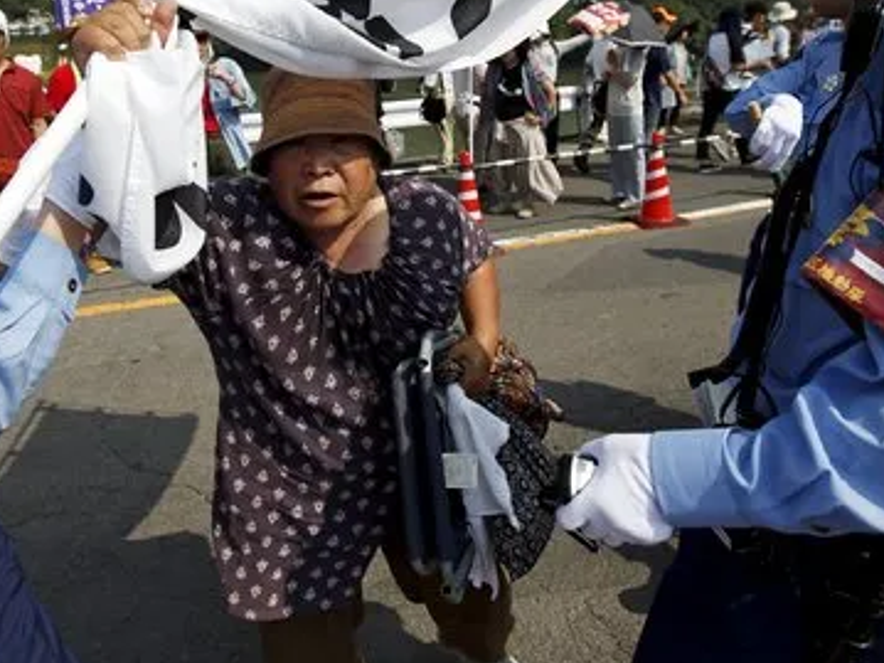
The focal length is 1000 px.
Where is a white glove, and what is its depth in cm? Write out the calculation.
Position in the image: (619, 494)
Opposite edges: (614, 545), (621, 435)
Apparent size = sqrt((621 - 614)^2 + (545 - 435)^2) = 110 px
Real size: about 8.4 cm
Distance = focal length * real size / apparent size = 1000 * 8.4 / 110 = 76.4 cm
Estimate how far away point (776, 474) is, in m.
0.69
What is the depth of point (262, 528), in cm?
113.5
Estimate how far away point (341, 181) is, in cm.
104.6
